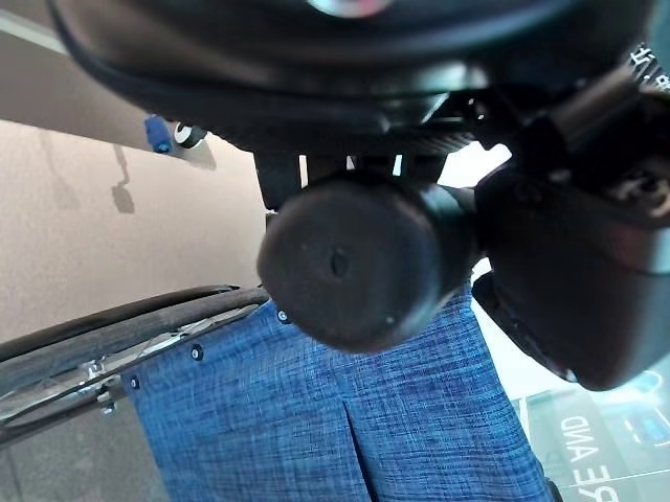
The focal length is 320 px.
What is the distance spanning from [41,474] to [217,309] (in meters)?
0.42

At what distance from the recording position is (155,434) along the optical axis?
0.28 metres

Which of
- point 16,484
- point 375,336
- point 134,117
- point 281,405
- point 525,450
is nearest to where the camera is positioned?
point 375,336

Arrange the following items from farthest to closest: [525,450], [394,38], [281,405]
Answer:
[281,405], [525,450], [394,38]

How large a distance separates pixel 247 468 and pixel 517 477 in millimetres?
183

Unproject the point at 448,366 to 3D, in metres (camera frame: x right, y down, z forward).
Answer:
(0.050, 0.055, 0.168)

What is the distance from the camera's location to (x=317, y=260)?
6.9 centimetres

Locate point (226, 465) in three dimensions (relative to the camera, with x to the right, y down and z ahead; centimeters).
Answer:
(-9.7, 15.7, 24.4)

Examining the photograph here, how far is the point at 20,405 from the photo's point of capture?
19.6cm

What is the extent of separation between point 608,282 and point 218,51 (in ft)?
0.24

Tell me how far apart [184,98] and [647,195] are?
0.07 m

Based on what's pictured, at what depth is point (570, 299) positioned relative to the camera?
64 mm

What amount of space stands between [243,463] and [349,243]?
24.4cm

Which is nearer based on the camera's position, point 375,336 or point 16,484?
point 375,336

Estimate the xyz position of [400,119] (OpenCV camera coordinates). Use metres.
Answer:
(0.008, -0.025, 0.057)

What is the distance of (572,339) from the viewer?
0.07m

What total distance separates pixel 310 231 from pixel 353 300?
0.058 ft

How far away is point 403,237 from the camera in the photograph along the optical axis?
0.06 m

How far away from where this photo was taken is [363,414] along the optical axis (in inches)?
7.48

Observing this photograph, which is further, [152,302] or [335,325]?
[152,302]

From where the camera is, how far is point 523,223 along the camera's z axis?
2.61 inches

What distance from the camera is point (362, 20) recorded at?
0.136 feet

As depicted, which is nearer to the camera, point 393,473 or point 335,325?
point 335,325
